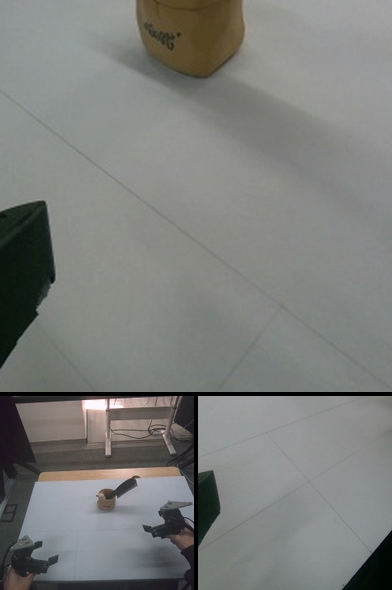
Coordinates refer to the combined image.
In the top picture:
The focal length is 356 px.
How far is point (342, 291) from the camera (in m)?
0.188
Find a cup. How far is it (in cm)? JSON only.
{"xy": [190, 31], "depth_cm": 24.4}
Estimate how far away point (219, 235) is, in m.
0.211
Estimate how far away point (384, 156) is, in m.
0.228
